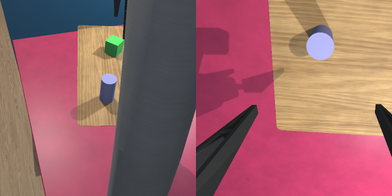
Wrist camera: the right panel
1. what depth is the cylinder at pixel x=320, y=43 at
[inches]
9.2 in
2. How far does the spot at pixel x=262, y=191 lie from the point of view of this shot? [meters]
0.552 m
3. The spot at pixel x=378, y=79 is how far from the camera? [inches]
12.6 in
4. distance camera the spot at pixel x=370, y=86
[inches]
13.0 in
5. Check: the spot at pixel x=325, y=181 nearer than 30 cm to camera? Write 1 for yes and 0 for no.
0
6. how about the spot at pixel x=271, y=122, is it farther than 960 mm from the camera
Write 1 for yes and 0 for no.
0
